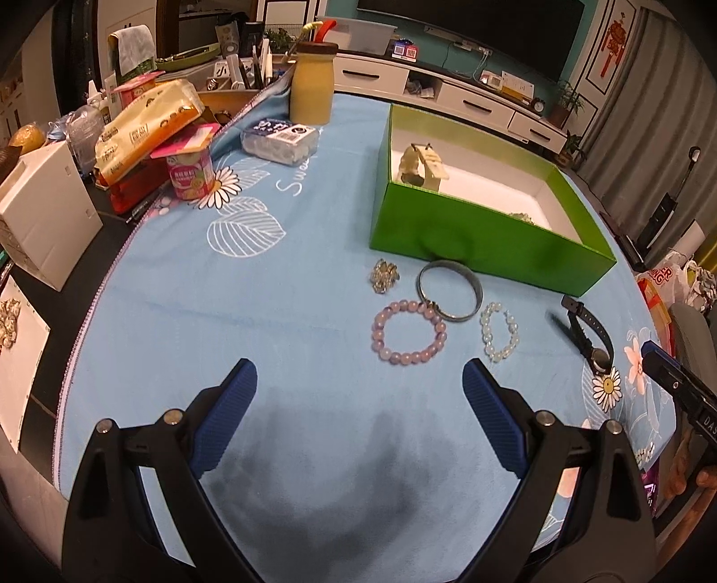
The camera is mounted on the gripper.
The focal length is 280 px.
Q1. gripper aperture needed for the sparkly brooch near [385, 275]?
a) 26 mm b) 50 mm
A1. a)

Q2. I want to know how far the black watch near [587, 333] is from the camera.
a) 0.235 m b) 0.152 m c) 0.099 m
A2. a)

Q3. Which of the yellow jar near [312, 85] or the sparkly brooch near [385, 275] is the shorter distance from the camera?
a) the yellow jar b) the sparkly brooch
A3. b)

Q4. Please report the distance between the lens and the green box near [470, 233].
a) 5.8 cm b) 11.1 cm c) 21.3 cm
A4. c)

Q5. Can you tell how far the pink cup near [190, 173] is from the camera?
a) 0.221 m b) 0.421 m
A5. a)

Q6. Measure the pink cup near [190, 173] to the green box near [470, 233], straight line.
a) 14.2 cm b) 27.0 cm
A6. b)

